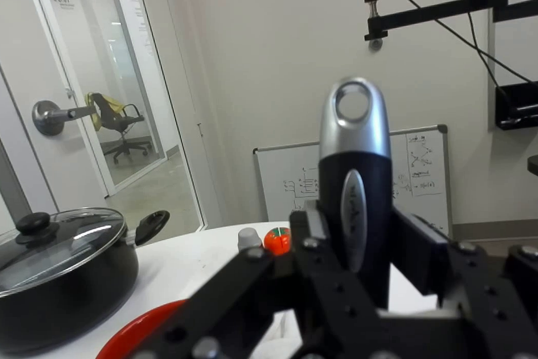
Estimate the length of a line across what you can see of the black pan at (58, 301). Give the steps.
Real size ~ 18.6 cm
Opposite edges: (31, 214), (101, 322)
Size in pixels = sqrt((101 - 31)**2 + (322 - 214)**2) = 129 px
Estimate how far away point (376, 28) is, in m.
0.71
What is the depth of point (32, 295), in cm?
46.5
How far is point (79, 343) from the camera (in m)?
0.52
